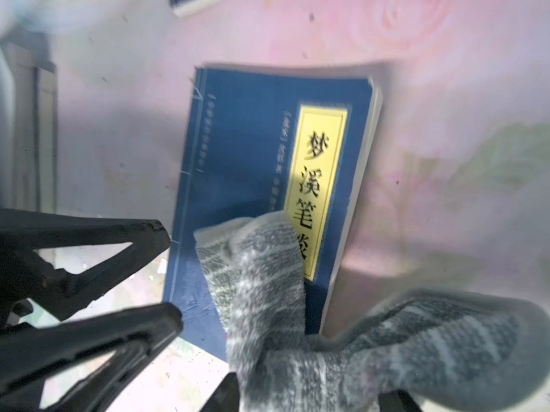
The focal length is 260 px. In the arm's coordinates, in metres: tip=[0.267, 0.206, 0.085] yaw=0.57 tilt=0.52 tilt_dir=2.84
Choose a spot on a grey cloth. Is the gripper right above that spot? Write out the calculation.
Grey cloth: pixel (416, 356)
Spot straight below the gripper: (315, 369)
Error right in the image ≈ 0.035 m
Error up in the image ≈ 0.012 m
Image right, in the arm's axes = (cos(yaw), sin(yaw)) = (cos(0.57), sin(0.57)) = (0.842, 0.540)
Image up, in the arm's axes = (-sin(yaw), cos(yaw)) = (-0.540, 0.842)
Move = error right × image right + error up × image up = 0.035 × (0.842, 0.540) + 0.012 × (-0.540, 0.842) = (0.023, 0.029) m
Target = tip + move = (0.267, 0.206) + (0.023, 0.029) = (0.290, 0.235) m
Distance to move = √(0.023² + 0.029²) = 0.037 m
Lined up (within 0.02 m)? 0.037 ≥ 0.02, so no
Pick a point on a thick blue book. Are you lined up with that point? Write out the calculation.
Thick blue book: pixel (279, 143)
Spot straight below the gripper: (315, 369)
Error right in the image ≈ -0.039 m
Error up in the image ≈ 0.095 m
Image right, in the arm's axes = (cos(yaw), sin(yaw)) = (cos(0.57), sin(0.57)) = (0.842, 0.540)
Image up, in the arm's axes = (-sin(yaw), cos(yaw)) = (-0.540, 0.842)
Move = error right × image right + error up × image up = -0.039 × (0.842, 0.540) + 0.095 × (-0.540, 0.842) = (-0.084, 0.059) m
Target = tip + move = (0.267, 0.206) + (-0.084, 0.059) = (0.183, 0.265) m
Distance to move = √((-0.084)² + 0.059²) = 0.103 m
Lined up (within 0.02 m)? 0.103 ≥ 0.02, so no
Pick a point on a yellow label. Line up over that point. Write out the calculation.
Yellow label: pixel (322, 122)
Spot straight below the gripper: (315, 369)
Error right in the image ≈ -0.012 m (measured parallel to the ground, though from here the point appears right of the landing spot)
Error up in the image ≈ 0.104 m
Image right, in the arm's axes = (cos(yaw), sin(yaw)) = (cos(0.57), sin(0.57)) = (0.842, 0.540)
Image up, in the arm's axes = (-sin(yaw), cos(yaw)) = (-0.540, 0.842)
Move = error right × image right + error up × image up = -0.012 × (0.842, 0.540) + 0.104 × (-0.540, 0.842) = (-0.066, 0.081) m
Target = tip + move = (0.267, 0.206) + (-0.066, 0.081) = (0.201, 0.287) m
Distance to move = √((-0.066)² + 0.081²) = 0.104 m
Lined up already (within 0.02 m)? 0.104 ≥ 0.02, so no
